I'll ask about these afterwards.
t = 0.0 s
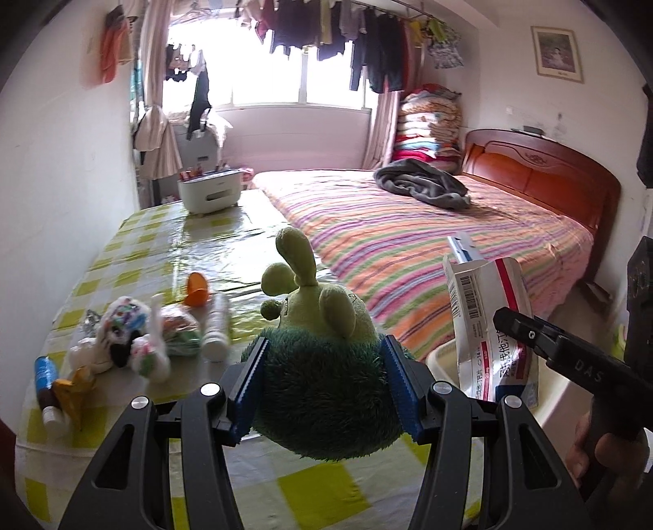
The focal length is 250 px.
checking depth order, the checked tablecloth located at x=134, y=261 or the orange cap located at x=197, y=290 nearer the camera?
The orange cap
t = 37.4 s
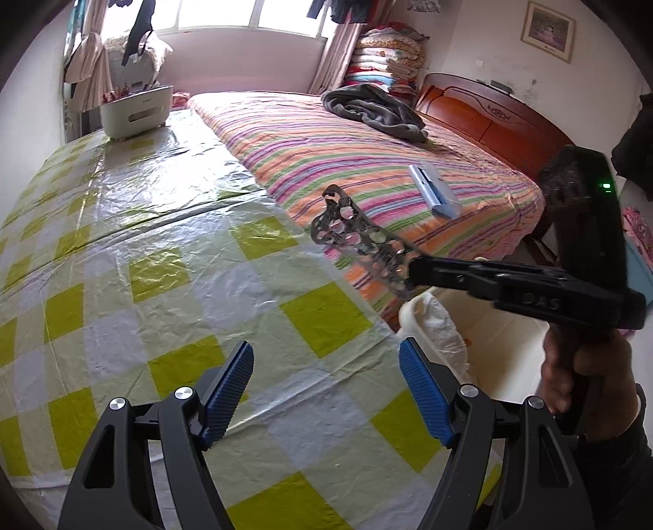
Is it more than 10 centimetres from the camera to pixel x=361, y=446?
Yes
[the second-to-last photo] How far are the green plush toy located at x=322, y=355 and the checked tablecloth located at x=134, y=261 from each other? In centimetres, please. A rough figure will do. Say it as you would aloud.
Fifty-six centimetres
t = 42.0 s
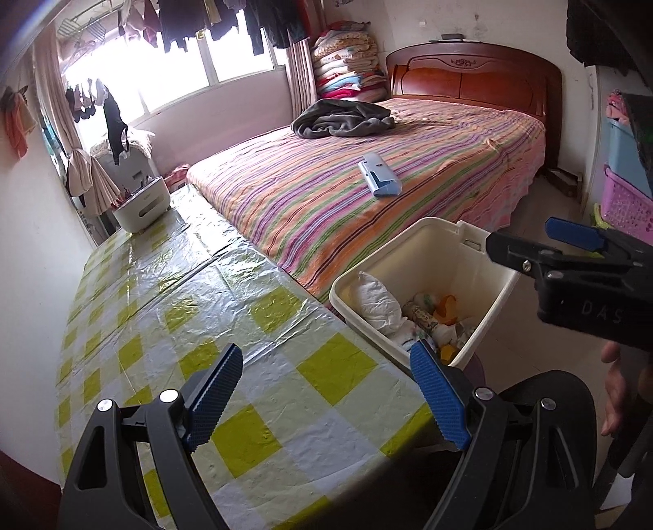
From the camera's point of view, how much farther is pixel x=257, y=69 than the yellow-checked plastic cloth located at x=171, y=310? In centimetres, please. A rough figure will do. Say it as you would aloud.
One hundred seventy-two centimetres
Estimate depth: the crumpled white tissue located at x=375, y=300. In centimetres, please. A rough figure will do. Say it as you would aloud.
Twenty-seven centimetres
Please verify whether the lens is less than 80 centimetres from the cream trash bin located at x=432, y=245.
Yes
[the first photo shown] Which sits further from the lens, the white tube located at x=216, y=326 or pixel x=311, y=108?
Pixel x=311, y=108
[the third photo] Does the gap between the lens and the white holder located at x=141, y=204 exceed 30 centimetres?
Yes
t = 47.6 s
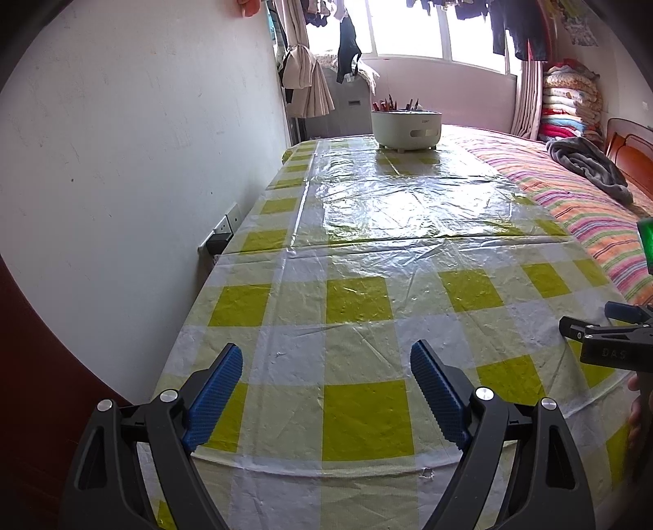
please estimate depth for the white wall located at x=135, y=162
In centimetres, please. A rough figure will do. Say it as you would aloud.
Thirty-three centimetres
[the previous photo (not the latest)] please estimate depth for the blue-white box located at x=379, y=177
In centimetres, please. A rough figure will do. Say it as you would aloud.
Forty-one centimetres
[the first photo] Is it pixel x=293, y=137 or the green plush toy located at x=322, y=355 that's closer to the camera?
The green plush toy located at x=322, y=355
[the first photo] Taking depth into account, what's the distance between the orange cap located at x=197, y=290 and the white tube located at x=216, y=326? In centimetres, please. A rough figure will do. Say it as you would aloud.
Eight centimetres
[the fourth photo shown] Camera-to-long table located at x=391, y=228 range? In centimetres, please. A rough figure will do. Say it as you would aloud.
Thirty-one centimetres
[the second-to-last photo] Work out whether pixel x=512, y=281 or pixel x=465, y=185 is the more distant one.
Pixel x=465, y=185
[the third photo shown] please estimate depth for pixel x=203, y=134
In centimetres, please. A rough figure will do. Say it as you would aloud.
Two hundred nine centimetres
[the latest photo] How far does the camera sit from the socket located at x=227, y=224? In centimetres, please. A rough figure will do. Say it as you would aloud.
Sixty-nine centimetres
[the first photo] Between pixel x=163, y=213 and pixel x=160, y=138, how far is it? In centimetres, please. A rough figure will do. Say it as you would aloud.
Ninety-four centimetres
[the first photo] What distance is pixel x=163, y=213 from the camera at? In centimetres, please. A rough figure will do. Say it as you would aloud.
Seventy-five centimetres
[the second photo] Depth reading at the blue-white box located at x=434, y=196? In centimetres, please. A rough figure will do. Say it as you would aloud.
Thirty-seven centimetres
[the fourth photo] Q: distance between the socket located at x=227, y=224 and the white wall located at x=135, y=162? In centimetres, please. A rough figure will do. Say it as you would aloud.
Thirty-seven centimetres
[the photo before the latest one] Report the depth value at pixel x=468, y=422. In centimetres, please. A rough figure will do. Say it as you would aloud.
Six centimetres
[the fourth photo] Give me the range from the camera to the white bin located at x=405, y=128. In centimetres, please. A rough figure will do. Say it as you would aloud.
Fifty-six centimetres
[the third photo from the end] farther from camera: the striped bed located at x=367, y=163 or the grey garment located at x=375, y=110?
The grey garment
